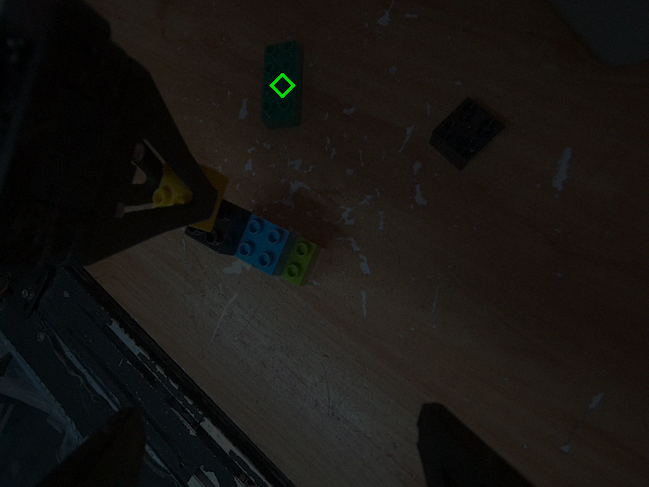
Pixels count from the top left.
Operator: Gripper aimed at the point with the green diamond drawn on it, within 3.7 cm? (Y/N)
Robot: N
